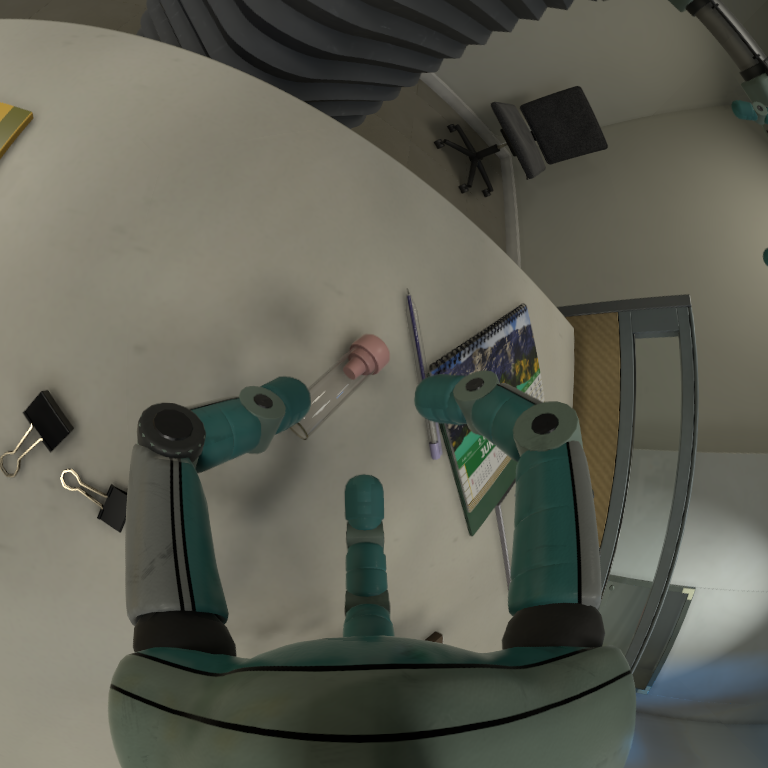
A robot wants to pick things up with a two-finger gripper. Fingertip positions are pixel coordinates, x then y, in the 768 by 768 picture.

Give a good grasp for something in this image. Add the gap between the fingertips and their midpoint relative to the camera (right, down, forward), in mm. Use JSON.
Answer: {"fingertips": [[352, 320], [359, 394]], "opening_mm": 48, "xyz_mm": [-18, -17, 210]}

